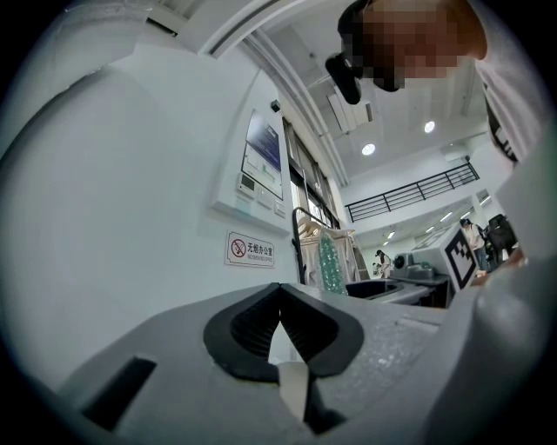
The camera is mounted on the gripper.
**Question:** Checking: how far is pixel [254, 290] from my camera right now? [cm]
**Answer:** 9 cm

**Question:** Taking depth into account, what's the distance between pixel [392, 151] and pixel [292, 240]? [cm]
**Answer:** 655 cm

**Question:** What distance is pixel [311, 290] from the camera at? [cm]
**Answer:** 9 cm

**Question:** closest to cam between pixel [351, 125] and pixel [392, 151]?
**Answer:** pixel [351, 125]

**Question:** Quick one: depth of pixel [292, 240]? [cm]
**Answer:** 71 cm

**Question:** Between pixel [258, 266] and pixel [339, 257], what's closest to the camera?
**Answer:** pixel [258, 266]

